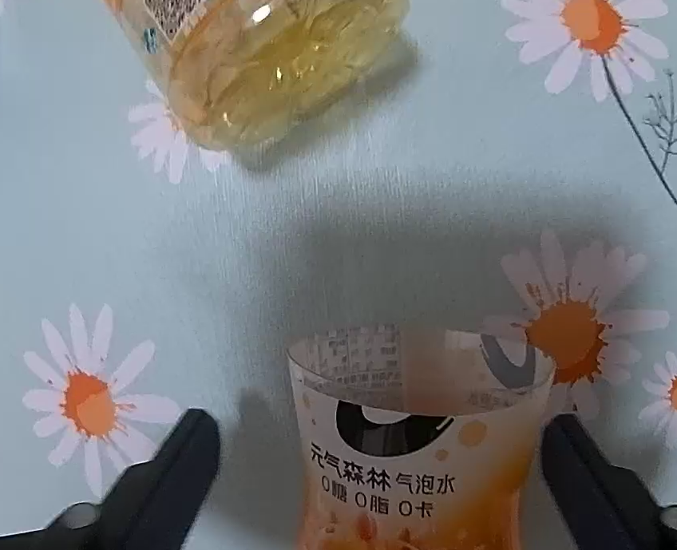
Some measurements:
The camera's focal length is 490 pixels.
Q1. Find the distance between the spot at pixel column 212, row 78 and the camera.
(1) 8.9 cm
(2) 2.7 cm
(3) 1.5 cm
(4) 4.9 cm
A1. (1) 8.9 cm

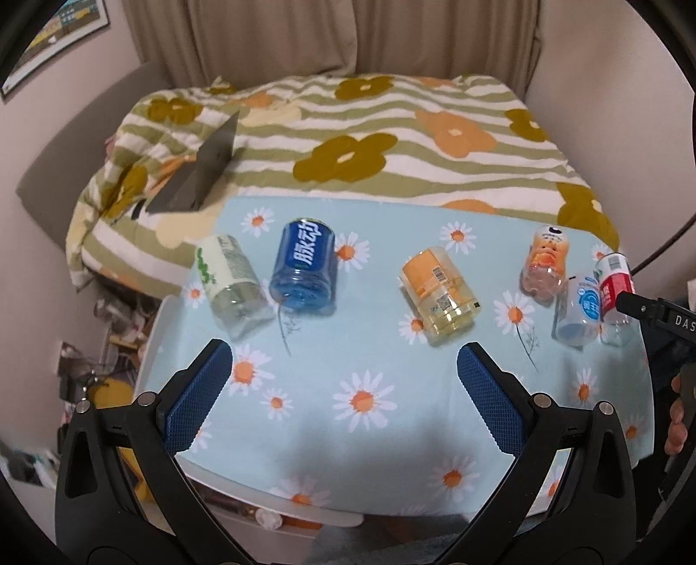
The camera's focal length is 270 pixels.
Q2. Find the distance between the spot at pixel column 383, row 443 and the camera.
(1) 22.2 cm
(2) 15.7 cm
A2. (1) 22.2 cm

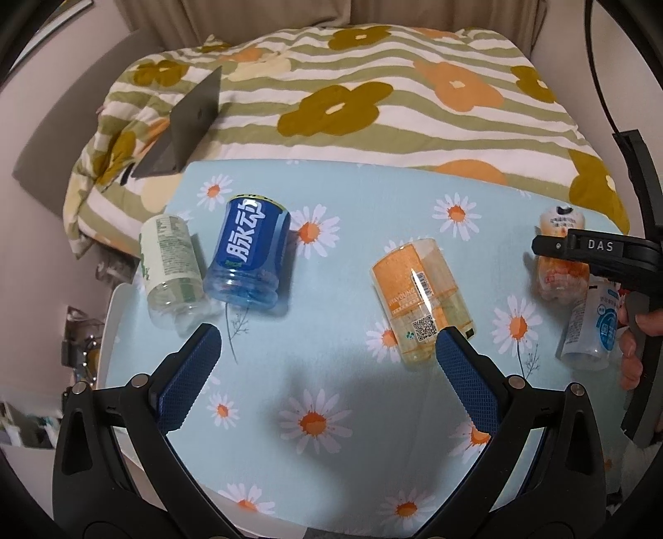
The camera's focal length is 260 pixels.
Q3. Find the distance between the spot at pixel column 491, row 382 and the camera.
(1) 2.1 cm
(2) 3.1 cm
(3) 4.5 cm
(4) 6.7 cm
A3. (4) 6.7 cm

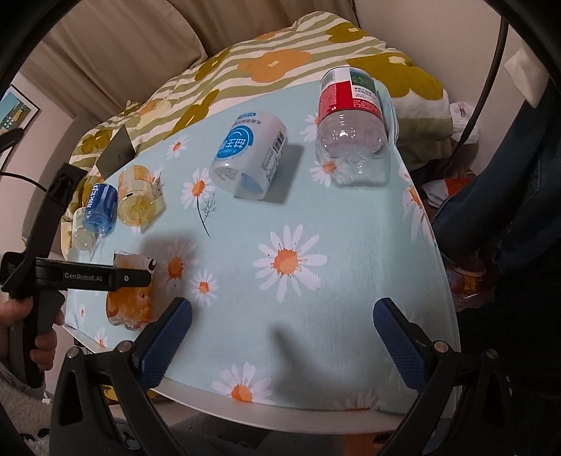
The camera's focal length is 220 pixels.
Q4. Find the distance between the spot at pixel column 127, row 101 and the camera.
(1) 179.0 cm
(2) 117.1 cm
A4. (2) 117.1 cm

